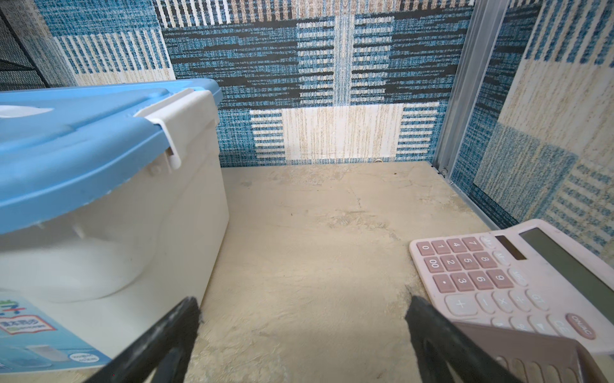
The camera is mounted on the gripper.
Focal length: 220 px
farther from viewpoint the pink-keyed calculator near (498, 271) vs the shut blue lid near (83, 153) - the pink-keyed calculator
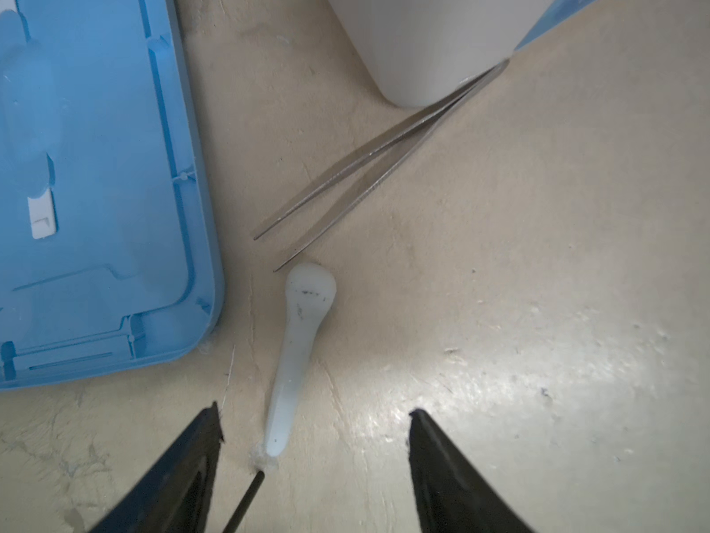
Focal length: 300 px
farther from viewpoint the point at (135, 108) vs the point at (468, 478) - the point at (135, 108)
